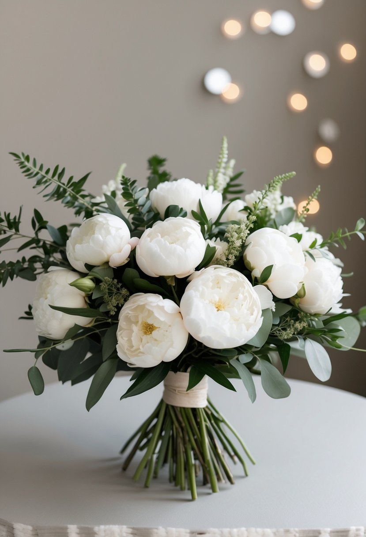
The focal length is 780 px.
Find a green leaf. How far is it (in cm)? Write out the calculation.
Pixel: (101, 382)
Edge pixels: (86, 409), (114, 358)
Span in pixels = sqrt((114 - 86)**2 + (409 - 358)**2) = 58 px
Real span ~ 7.0 cm
Depth = focal length * real span / span in pixels = 780 * 7.0 / 58 = 94.1 cm
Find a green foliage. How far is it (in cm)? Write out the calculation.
Pixel: (57, 184)
Edge pixels: (10, 153), (94, 209)
Span in pixels = sqrt((94 - 10)**2 + (209 - 153)**2) = 101 px
Real span ~ 13.4 cm
Depth = focal length * real span / span in pixels = 780 * 13.4 / 101 = 103.5 cm
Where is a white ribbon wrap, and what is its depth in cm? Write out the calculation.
Pixel: (181, 393)
Edge pixels: (164, 384), (206, 398)
Span in pixels = sqrt((206 - 164)**2 + (398 - 384)**2) = 44 px
Real span ~ 6.0 cm
Depth = focal length * real span / span in pixels = 780 * 6.0 / 44 = 106.4 cm
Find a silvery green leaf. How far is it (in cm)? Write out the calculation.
Pixel: (318, 360)
Edge pixels: (308, 338), (326, 380)
Span in pixels = sqrt((326 - 308)**2 + (380 - 338)**2) = 46 px
Real span ~ 5.6 cm
Depth = focal length * real span / span in pixels = 780 * 5.6 / 46 = 95.0 cm
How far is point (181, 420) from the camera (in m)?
1.055
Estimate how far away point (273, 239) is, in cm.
94.4
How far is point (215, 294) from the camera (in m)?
0.888
